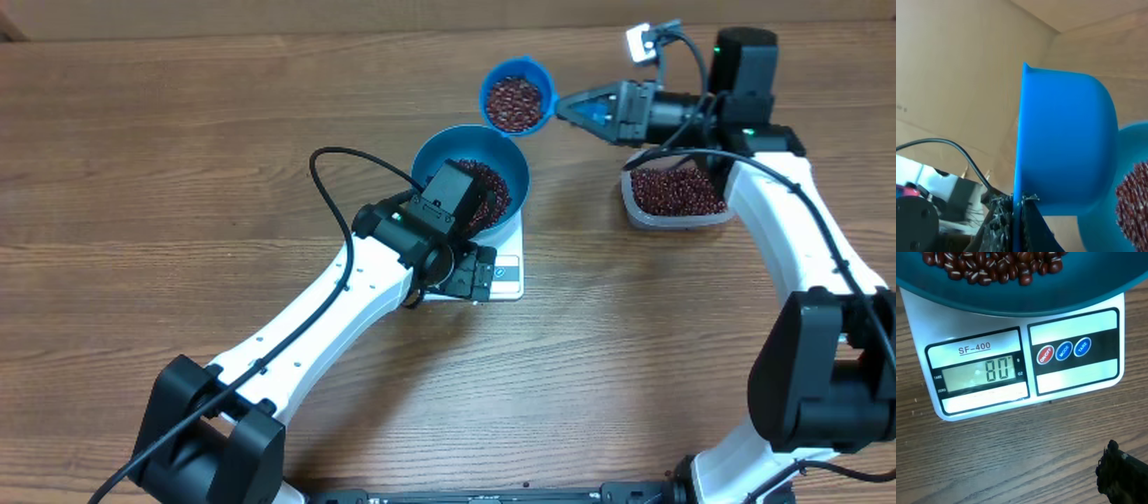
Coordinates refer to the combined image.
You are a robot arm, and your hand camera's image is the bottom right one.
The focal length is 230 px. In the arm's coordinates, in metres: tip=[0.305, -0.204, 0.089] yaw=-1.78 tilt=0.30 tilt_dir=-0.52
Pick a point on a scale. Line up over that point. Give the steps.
Scale: pixel (982, 399)
Going straight down, the gripper lands at: (987, 403)
Gap right in the picture ≈ -0.003 m
Gap up in the picture ≈ 0.003 m
Picture right, in the arm's axes = (cos(yaw), sin(yaw)) = (cos(-1.78), sin(-1.78)) = (-0.208, -0.978)
Picture up, in the arm's axes = (-sin(yaw), cos(yaw)) = (0.978, -0.208)
Move = gap right × picture right + gap up × picture up = -0.003 × (-0.208, -0.978) + 0.003 × (0.978, -0.208) = (0.004, 0.002) m
Goal = tip + move = (0.305, -0.204) + (0.004, 0.002) = (0.309, -0.202) m
Distance to move = √(0.004² + 0.002²) = 0.004 m
Lined up before moving (within 0.02 m)? 0.004 < 0.02, so yes
